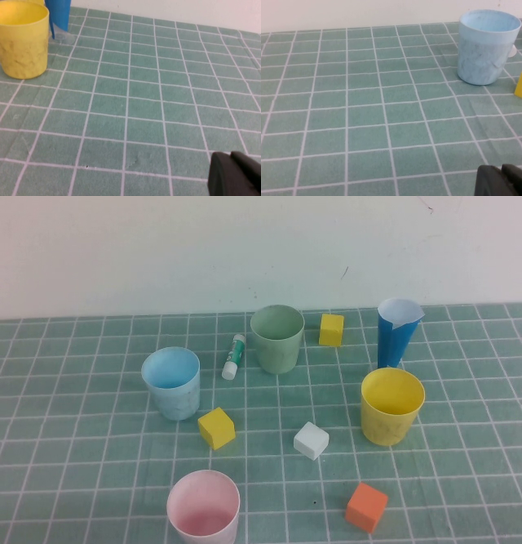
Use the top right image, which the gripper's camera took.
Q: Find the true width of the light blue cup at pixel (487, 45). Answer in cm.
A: 7.1 cm
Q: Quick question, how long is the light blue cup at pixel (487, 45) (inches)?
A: 4.2 in
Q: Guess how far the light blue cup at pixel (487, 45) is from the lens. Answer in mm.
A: 357 mm
